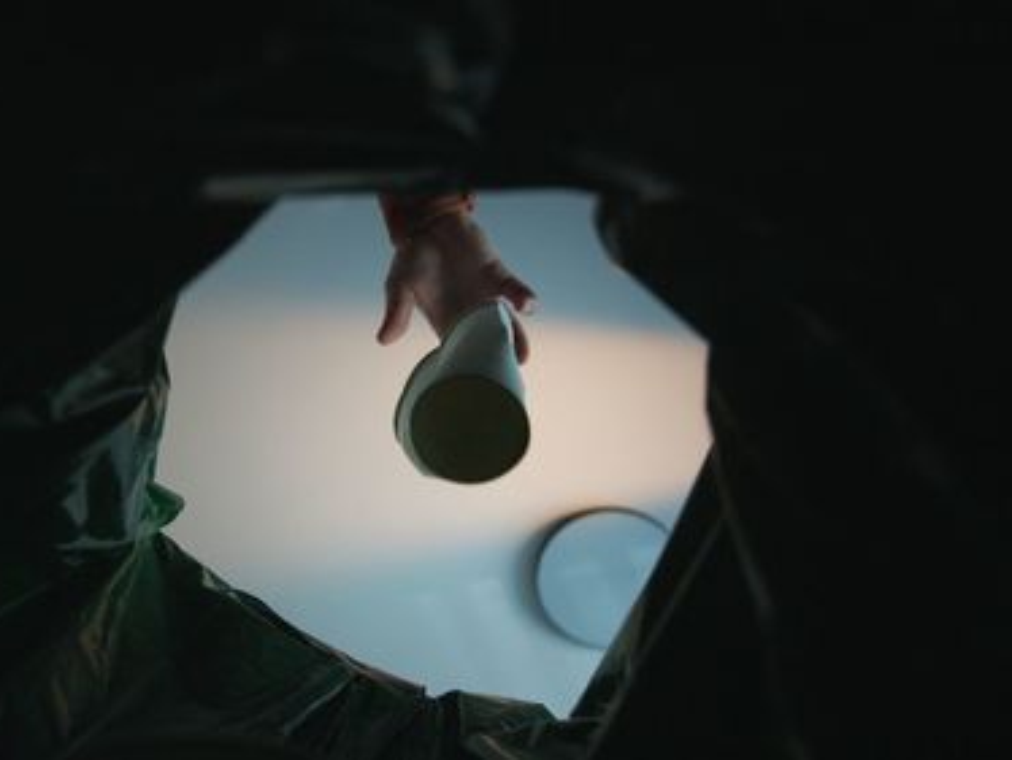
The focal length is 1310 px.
Q: The falling cup near x=466, y=401 — depth? Roughly is fine.
A: 647 mm
